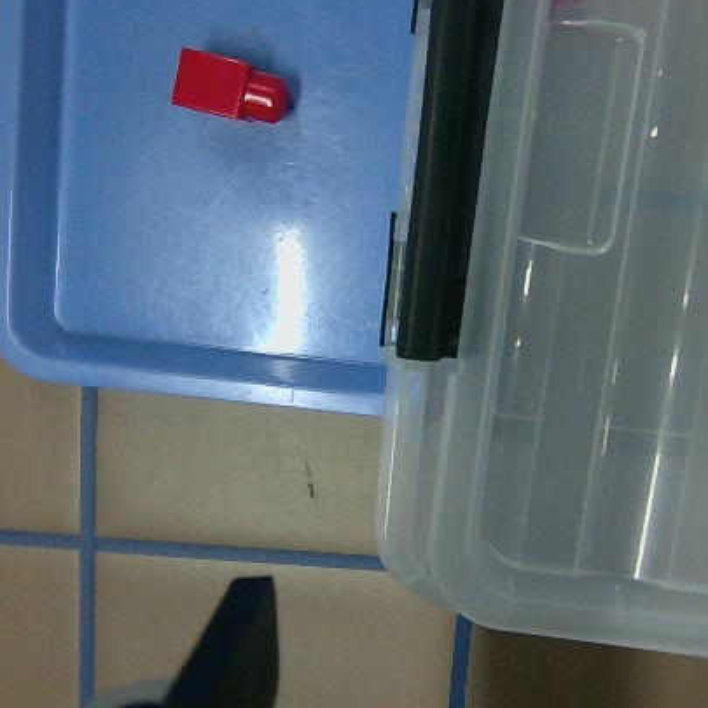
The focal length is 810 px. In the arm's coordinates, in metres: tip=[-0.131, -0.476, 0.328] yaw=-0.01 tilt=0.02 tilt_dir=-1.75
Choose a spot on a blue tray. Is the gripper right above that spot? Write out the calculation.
Blue tray: at (149, 263)
Spot straight below the gripper: (488, 318)
Gap right in the picture ≈ -0.201 m
Gap up in the picture ≈ 0.035 m
Picture right, in the arm's axes = (cos(yaw), sin(yaw)) = (cos(-0.01), sin(-0.01)) = (1.000, -0.010)
Picture up, in the arm's axes = (-sin(yaw), cos(yaw)) = (0.010, 1.000)
Move = gap right × picture right + gap up × picture up = -0.201 × (1.000, -0.010) + 0.035 × (0.010, 1.000) = (-0.201, 0.037) m
Goal = tip + move = (-0.131, -0.476) + (-0.201, 0.037) = (-0.332, -0.439) m
Distance to move = √((-0.201)² + 0.037²) = 0.204 m
Lined up (within 0.02 m)? 0.204 ≥ 0.02, so no
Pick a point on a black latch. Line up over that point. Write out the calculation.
Black latch: at (446, 114)
Spot straight below the gripper: (488, 318)
Gap right in the picture ≈ -0.019 m
Gap up in the picture ≈ 0.105 m
Picture right, in the arm's axes = (cos(yaw), sin(yaw)) = (cos(-0.01), sin(-0.01)) = (1.000, -0.010)
Picture up, in the arm's axes = (-sin(yaw), cos(yaw)) = (0.010, 1.000)
Move = gap right × picture right + gap up × picture up = -0.019 × (1.000, -0.010) + 0.105 × (0.010, 1.000) = (-0.018, 0.105) m
Goal = tip + move = (-0.131, -0.476) + (-0.018, 0.105) = (-0.149, -0.371) m
Distance to move = √((-0.018)² + 0.105²) = 0.107 m
Lined up already (within 0.02 m)? 0.107 ≥ 0.02, so no
